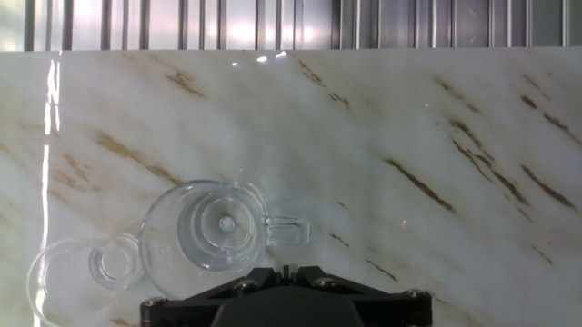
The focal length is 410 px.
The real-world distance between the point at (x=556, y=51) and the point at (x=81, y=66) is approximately 50 cm.
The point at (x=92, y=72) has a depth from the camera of 43 cm.
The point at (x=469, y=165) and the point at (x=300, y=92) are 19 cm apart.
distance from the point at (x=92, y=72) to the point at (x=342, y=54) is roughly 26 cm
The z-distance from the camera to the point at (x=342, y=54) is 43 cm.
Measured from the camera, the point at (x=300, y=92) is 43 cm away.
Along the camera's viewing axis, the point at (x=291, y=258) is 43 cm out.
